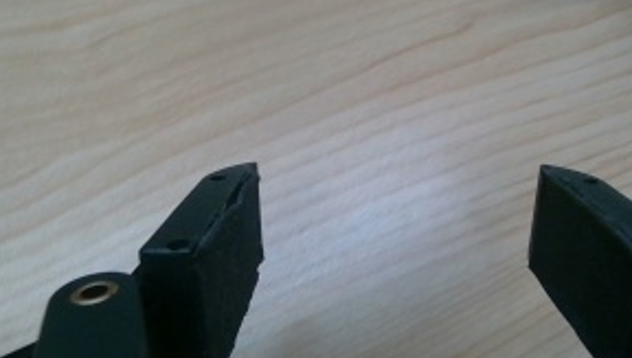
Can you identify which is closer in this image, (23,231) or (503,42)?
(23,231)

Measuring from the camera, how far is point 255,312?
12.9 cm

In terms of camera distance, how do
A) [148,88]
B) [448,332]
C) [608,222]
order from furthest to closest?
1. [148,88]
2. [448,332]
3. [608,222]

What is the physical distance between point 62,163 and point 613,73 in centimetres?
19.2

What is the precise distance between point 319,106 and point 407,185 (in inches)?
1.66

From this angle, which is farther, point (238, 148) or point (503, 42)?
point (503, 42)

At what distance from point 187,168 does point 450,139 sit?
0.085 metres

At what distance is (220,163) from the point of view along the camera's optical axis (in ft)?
0.504

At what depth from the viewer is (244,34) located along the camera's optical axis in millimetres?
184

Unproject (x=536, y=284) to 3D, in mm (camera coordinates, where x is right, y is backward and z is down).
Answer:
(61, -128, 29)

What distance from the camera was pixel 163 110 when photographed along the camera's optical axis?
0.543 ft

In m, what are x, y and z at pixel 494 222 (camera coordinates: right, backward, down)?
(0.053, -0.138, 0.013)

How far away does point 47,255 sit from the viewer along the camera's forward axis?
139mm

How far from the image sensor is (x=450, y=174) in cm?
14.8

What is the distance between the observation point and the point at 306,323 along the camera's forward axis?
127mm

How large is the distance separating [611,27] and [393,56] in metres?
0.089

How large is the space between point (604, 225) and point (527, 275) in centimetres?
6.1

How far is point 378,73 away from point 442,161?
42 millimetres

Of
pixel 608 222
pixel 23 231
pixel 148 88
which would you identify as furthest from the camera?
pixel 148 88

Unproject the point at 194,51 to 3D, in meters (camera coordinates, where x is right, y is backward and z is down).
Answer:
(-0.045, -0.180, -0.047)

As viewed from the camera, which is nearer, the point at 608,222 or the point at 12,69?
the point at 608,222

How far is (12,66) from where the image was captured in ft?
0.586

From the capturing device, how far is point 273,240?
139 millimetres
